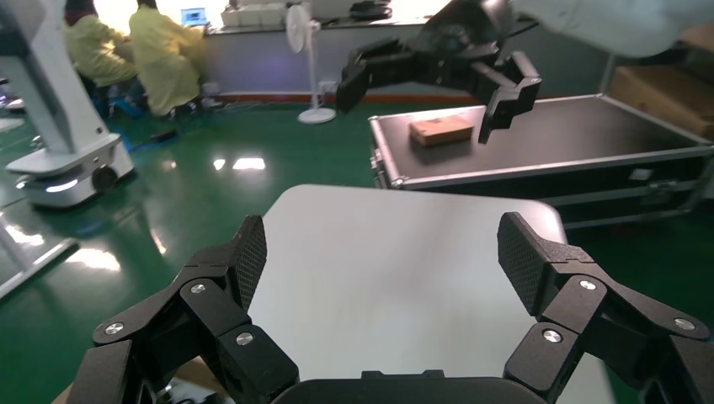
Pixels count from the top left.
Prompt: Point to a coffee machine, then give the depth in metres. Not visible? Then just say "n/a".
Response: n/a

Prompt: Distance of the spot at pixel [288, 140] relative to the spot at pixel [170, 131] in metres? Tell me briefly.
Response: Best guess: 1.01 m.

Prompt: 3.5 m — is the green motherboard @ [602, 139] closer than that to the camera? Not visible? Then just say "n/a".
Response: n/a

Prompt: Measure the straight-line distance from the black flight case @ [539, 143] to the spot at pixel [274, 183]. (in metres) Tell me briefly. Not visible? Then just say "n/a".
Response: 1.54 m or so.

